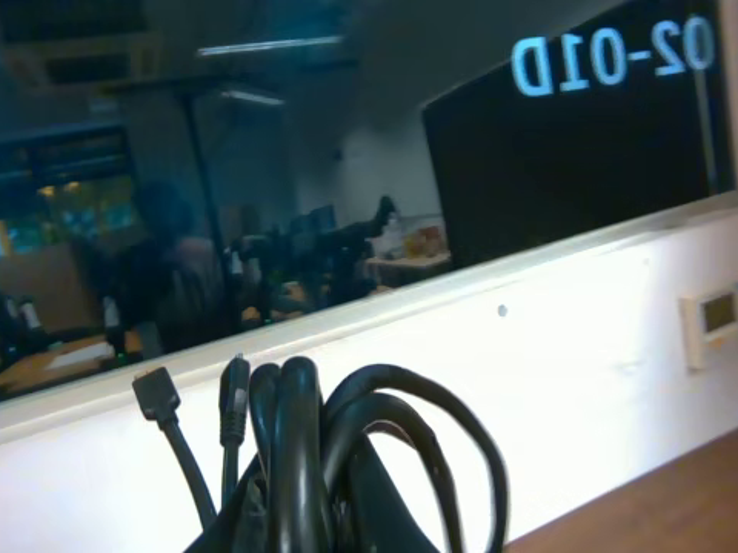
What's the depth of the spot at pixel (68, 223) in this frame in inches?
approximately 21.5 inches

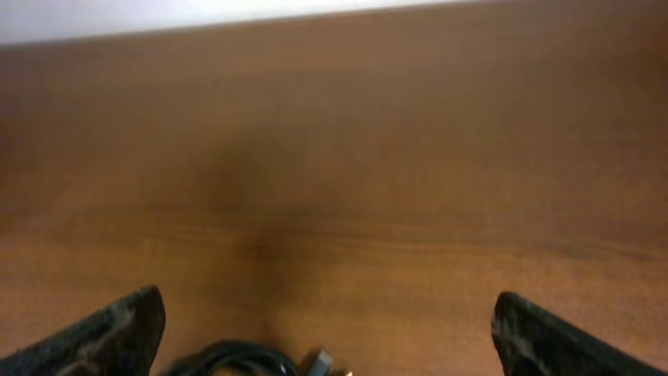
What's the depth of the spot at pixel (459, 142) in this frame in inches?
approximately 14.9 inches

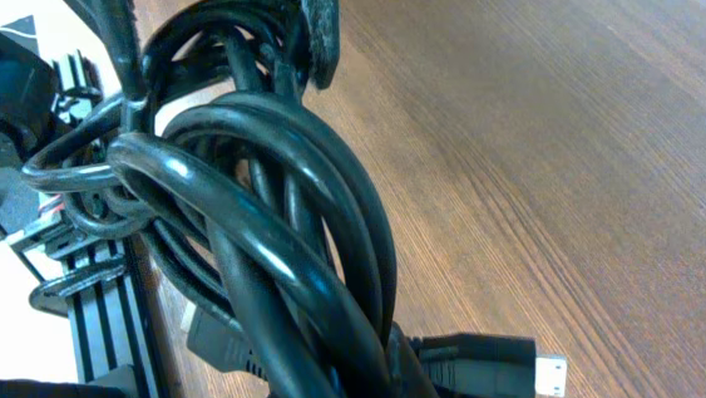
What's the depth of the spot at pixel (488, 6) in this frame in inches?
approximately 20.7 inches

